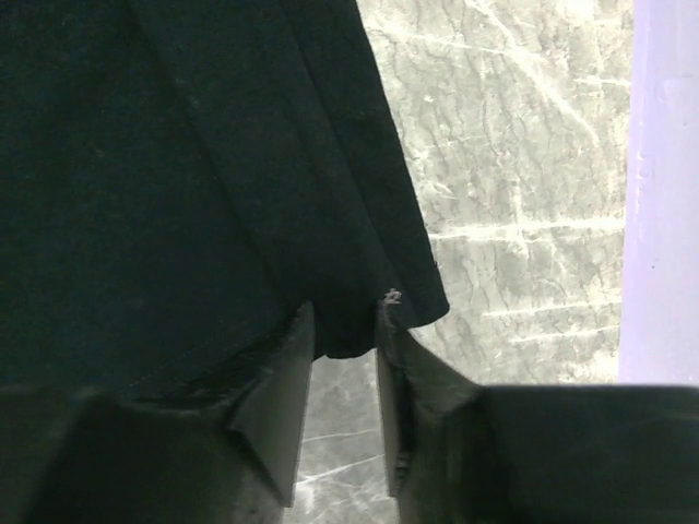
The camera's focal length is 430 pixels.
What's the 3D distance the spot at pixel [208, 106] to the spot at pixel [423, 99] (inches)?
Answer: 3.1 inches
How far would I have to move to get from the spot at pixel [601, 110] to the spot at pixel [34, 330] in a straight line (inches)?
Answer: 9.4 inches
How far does the spot at pixel [528, 123] sit from the spot at pixel [560, 19] (inches)?
Answer: 1.6 inches
How far off is the spot at pixel [34, 330] from whoever took this picture (inches)?
Answer: 5.5 inches
the spot at pixel [560, 19] further from lens than the spot at pixel [35, 197]
(Y/N)
Answer: Y
Please tell me the depth of the spot at pixel [528, 123] as seen from the camera. I need it in inches.
Answer: 7.1 inches
How far into the scene is the spot at pixel [601, 110], counting from the camera (inches)?
Answer: 7.5 inches
Of the spot at pixel [208, 106] and the spot at pixel [423, 99], is the latter farther from the camera? (Y/N)
Answer: Y
